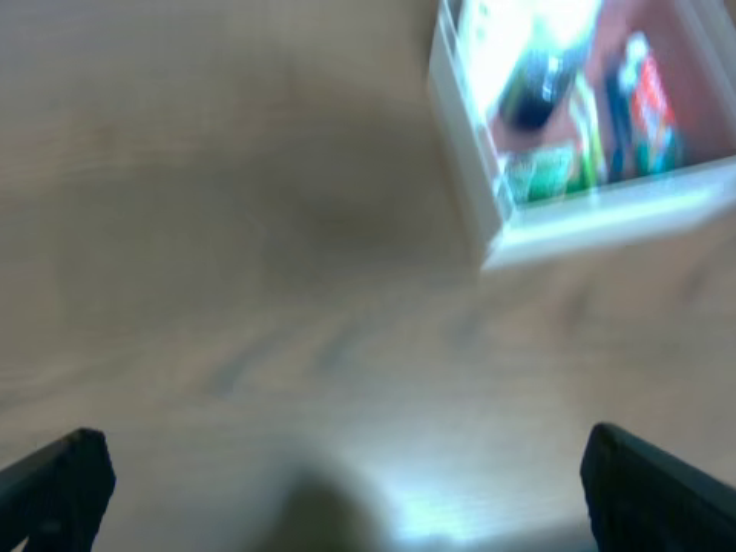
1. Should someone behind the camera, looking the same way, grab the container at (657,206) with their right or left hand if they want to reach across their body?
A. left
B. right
A
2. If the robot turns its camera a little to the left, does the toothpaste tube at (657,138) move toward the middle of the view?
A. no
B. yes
A
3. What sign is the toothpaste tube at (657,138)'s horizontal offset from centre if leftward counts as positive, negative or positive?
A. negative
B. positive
A
